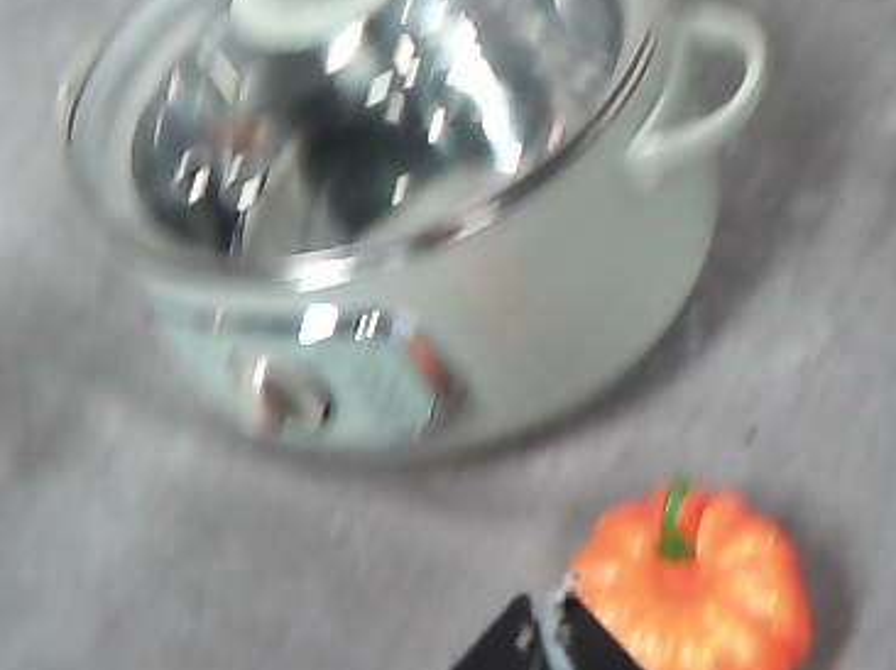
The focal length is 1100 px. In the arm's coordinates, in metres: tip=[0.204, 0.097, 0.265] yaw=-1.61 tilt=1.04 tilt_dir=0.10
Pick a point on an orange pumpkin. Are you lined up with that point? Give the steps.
Orange pumpkin: pixel (686, 573)
Going straight down, the gripper lands: below the image
Error right in the image ≈ 0.003 m
Error up in the image ≈ 0.117 m
Image right, in the arm's axes = (cos(yaw), sin(yaw)) = (cos(-1.61), sin(-1.61)) = (-0.039, -0.999)
Image up, in the arm's axes = (-sin(yaw), cos(yaw)) = (0.999, -0.039)
Move = error right × image right + error up × image up = 0.003 × (-0.039, -0.999) + 0.117 × (0.999, -0.039) = (0.117, -0.008) m
New position = tip + move = (0.204, 0.097) + (0.117, -0.008) = (0.321, 0.089) m
Length of the move = √(0.117² + (-0.008)²) = 0.117 m
Lined up (within 0.02 m)? 0.117 ≥ 0.02, so no
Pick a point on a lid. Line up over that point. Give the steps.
Lid: pixel (317, 113)
Going straight down, the gripper lands: below the image
Error right in the image ≈ -0.152 m
Error up in the image ≈ 0.367 m
Image right, in the arm's axes = (cos(yaw), sin(yaw)) = (cos(-1.61), sin(-1.61)) = (-0.039, -0.999)
Image up, in the arm's axes = (-sin(yaw), cos(yaw)) = (0.999, -0.039)
Move = error right × image right + error up × image up = -0.152 × (-0.039, -0.999) + 0.367 × (0.999, -0.039) = (0.373, 0.138) m
New position = tip + move = (0.204, 0.097) + (0.373, 0.138) = (0.577, 0.235) m
Length of the move = √(0.373² + 0.138²) = 0.398 m
Lined up before the move (within 0.02 m)? 0.398 ≥ 0.02, so no
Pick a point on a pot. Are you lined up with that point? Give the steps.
Pot: pixel (392, 150)
Going straight down, the gripper lands: below the image
Error right in the image ≈ -0.124 m
Error up in the image ≈ 0.369 m
Image right, in the arm's axes = (cos(yaw), sin(yaw)) = (cos(-1.61), sin(-1.61)) = (-0.039, -0.999)
Image up, in the arm's axes = (-sin(yaw), cos(yaw)) = (0.999, -0.039)
Move = error right × image right + error up × image up = -0.124 × (-0.039, -0.999) + 0.369 × (0.999, -0.039) = (0.373, 0.109) m
New position = tip + move = (0.204, 0.097) + (0.373, 0.109) = (0.577, 0.206) m
Length of the move = √(0.373² + 0.109²) = 0.389 m
Lined up (within 0.02 m)? 0.389 ≥ 0.02, so no
